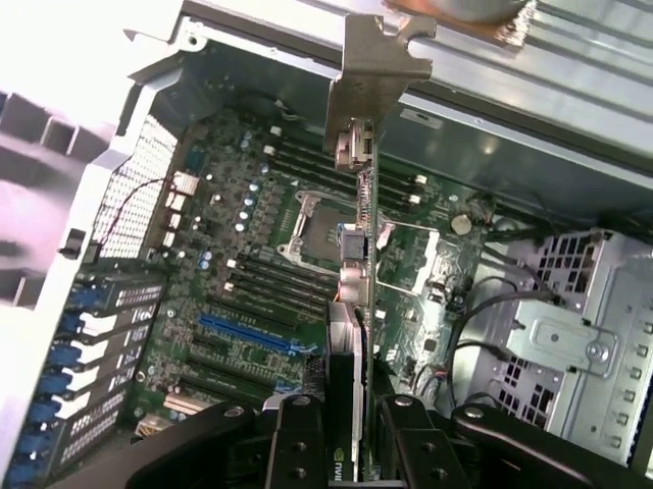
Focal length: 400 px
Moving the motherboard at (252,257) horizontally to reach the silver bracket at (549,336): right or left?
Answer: right
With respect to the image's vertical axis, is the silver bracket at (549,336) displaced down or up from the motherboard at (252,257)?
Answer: down
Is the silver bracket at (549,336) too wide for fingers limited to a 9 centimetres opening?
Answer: no
